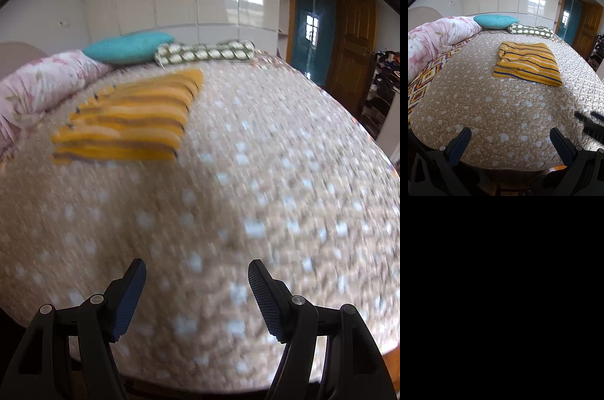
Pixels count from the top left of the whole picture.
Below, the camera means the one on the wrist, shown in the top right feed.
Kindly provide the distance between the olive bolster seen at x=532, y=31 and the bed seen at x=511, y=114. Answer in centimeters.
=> approx. 81.4 centimeters
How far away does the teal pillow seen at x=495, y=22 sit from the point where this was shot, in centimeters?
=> approx. 62.8 centimeters
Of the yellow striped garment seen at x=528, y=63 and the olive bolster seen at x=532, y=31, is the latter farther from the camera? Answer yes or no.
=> yes
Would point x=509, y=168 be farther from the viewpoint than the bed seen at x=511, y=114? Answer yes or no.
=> no
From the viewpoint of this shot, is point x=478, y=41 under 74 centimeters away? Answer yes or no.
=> yes
